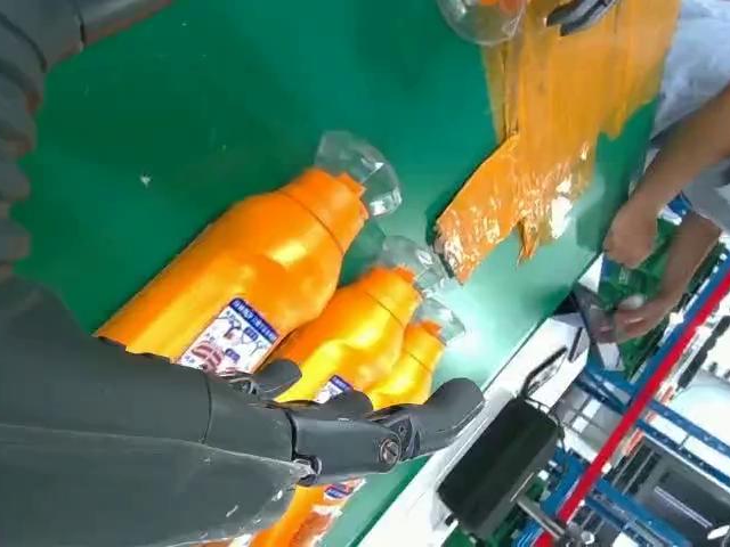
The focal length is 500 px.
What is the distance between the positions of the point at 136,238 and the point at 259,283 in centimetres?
7.1

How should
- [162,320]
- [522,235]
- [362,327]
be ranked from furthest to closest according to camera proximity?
[522,235] > [362,327] > [162,320]

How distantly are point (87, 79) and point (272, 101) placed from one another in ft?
0.322

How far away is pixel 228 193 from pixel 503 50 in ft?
0.865

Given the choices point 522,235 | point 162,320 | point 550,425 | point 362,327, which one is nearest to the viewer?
point 162,320

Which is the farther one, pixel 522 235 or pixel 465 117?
pixel 522 235

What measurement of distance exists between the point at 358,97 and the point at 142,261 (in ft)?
0.560

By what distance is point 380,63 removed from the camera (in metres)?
0.325

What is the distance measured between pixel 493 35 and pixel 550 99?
0.146m

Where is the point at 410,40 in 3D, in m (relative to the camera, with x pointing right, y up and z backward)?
(0.030, 0.158, -0.333)

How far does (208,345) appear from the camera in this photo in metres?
0.254

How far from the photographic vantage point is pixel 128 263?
26.8 centimetres

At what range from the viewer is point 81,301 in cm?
25.9

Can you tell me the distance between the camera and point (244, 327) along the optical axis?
10.45 inches

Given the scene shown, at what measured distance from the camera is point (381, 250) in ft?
1.362

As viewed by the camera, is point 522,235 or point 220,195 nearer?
point 220,195

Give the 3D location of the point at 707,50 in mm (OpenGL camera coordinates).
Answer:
(464, 302, -665)

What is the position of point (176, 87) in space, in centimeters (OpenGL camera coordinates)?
(-9.3, 9.2, -24.2)

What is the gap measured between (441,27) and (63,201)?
0.880 ft

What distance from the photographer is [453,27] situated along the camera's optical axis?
0.354m

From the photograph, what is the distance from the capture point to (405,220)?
0.428 m

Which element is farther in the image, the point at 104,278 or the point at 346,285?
the point at 346,285

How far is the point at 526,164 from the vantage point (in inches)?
20.57
